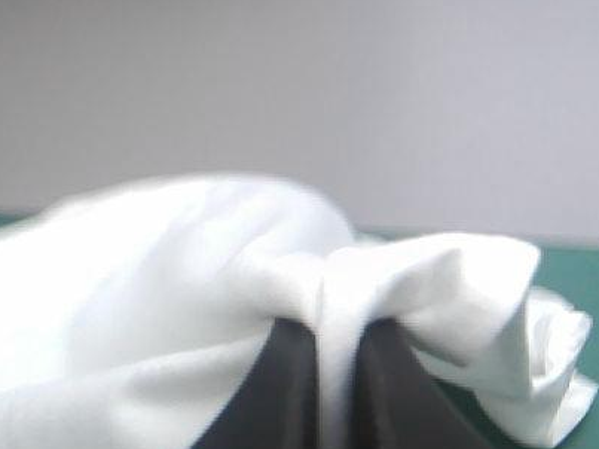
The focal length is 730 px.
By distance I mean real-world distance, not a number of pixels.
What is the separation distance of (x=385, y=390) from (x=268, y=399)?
0.048 feet

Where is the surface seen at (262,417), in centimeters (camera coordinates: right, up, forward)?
(-0.4, -2.2, 8.8)

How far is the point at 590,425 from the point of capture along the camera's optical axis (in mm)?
498

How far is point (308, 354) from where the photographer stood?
104 millimetres

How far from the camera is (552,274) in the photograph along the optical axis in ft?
1.90

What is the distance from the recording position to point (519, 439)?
483 millimetres

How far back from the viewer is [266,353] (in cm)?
10.5

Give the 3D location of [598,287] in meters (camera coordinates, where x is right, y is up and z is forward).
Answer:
(0.230, -0.048, 0.565)

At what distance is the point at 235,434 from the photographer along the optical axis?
3.33 inches

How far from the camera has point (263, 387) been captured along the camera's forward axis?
9.5cm

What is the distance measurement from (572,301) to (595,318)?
0.02 metres

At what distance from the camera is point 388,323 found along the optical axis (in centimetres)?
11.6

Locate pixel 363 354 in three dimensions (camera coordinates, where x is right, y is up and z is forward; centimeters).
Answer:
(0.9, -1.8, 10.4)

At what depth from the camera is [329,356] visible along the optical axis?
0.11m
